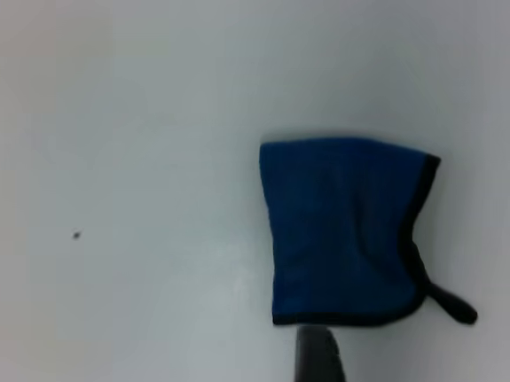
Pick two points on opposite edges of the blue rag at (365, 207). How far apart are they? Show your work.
Physical size ≈ 11.7 cm
Endpoints: (360, 137), (375, 325)
Apparent size = sqrt((375 - 360)^2 + (325 - 137)^2) = 189 px
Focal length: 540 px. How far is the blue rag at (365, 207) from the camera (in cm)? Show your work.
Depth = focal length * physical size / apparent size = 540 * 11.7 / 189 = 33.4 cm
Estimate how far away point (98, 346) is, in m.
0.357
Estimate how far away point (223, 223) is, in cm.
34.0
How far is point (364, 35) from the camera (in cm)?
31.6
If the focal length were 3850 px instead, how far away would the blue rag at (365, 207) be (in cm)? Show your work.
Depth = focal length * physical size / apparent size = 3850 * 11.7 / 189 = 238.3 cm
